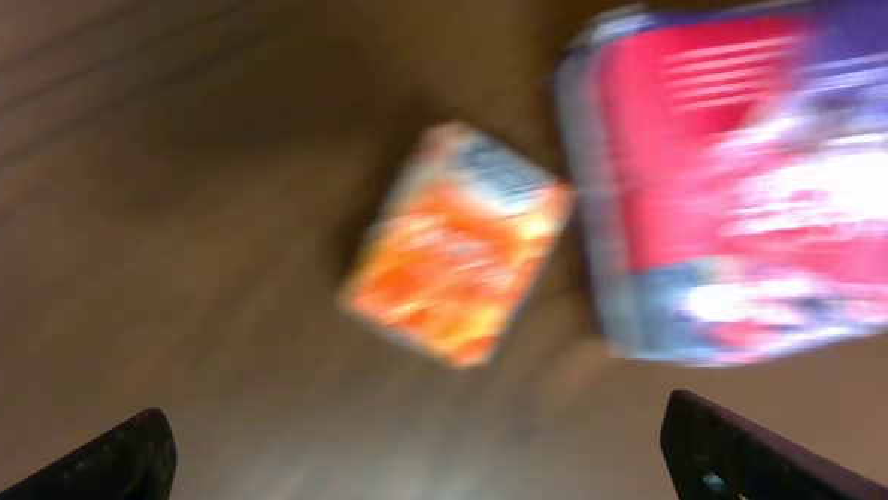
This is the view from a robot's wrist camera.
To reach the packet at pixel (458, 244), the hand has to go right.
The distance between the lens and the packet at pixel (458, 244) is 16.9 cm.
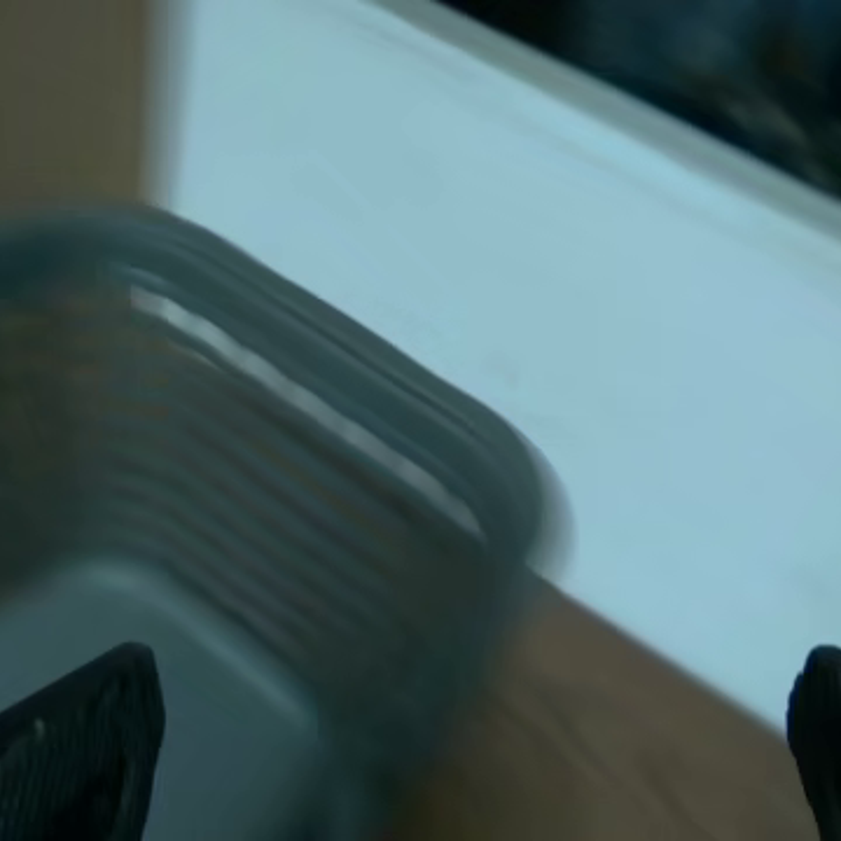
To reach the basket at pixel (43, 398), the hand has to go left.
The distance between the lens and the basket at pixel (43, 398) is 41.6 cm.
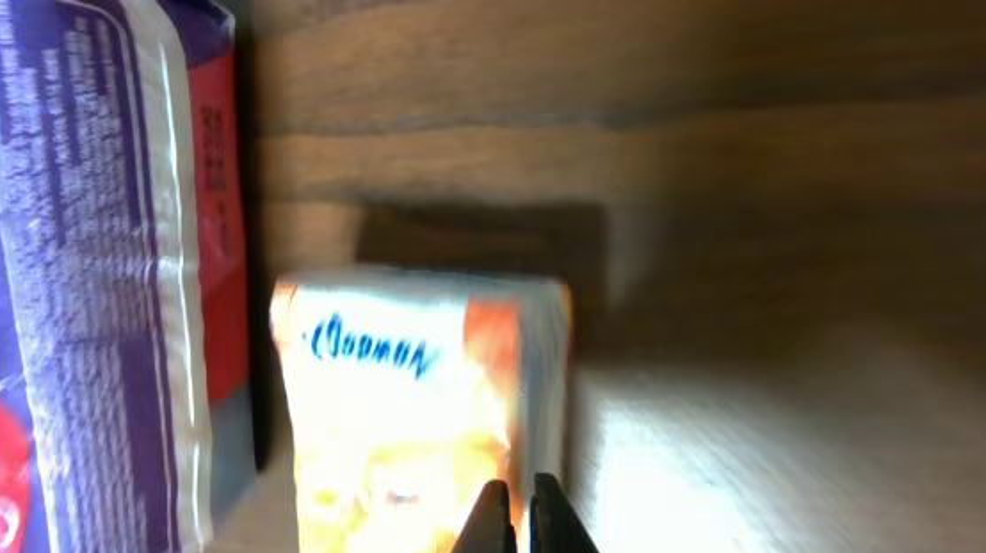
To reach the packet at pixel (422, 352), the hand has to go left.
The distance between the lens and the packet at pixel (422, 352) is 9.8 cm.
